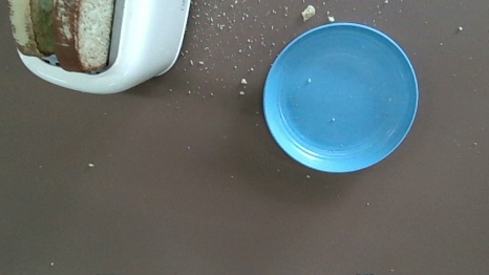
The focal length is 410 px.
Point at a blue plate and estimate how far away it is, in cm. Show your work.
Pixel: (341, 86)
Endpoints: (263, 97), (417, 97)
Size in the image = 417 − 263 = 154 px
Real size ≈ 19.5 cm
Distance from the camera = focal length × real size / size in the image = 410 × 19.5 / 154 = 51.9 cm
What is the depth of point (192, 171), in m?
0.590
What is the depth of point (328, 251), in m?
0.620
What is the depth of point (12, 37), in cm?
54.2
